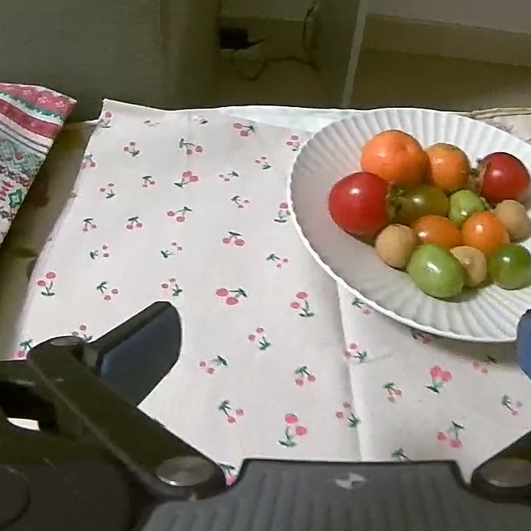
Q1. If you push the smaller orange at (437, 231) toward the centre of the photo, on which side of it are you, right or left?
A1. right

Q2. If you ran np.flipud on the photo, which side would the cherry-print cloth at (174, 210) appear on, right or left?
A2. left

